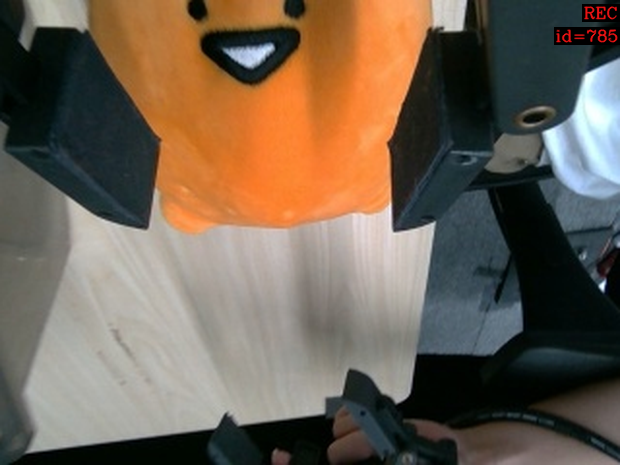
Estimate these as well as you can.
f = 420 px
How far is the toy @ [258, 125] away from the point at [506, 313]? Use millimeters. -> 1661 millimeters
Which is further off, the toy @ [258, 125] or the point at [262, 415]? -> the point at [262, 415]
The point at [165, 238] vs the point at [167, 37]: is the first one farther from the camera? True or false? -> true
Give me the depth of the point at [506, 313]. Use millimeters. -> 1569 millimeters
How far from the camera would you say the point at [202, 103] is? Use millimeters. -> 126 millimeters
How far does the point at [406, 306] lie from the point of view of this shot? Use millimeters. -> 366 millimeters
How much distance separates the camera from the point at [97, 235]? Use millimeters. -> 283 millimeters
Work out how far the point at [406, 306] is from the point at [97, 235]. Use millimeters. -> 249 millimeters
